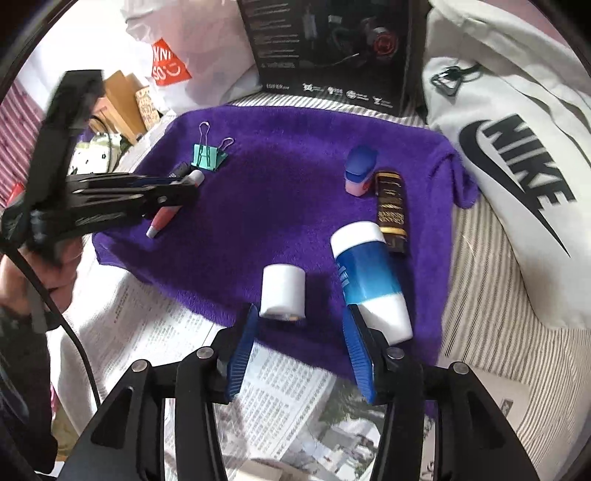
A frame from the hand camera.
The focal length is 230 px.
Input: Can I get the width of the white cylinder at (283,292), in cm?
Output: 2.7
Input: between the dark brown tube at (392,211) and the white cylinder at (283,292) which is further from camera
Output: dark brown tube
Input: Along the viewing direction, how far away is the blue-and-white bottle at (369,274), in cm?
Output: 12.4
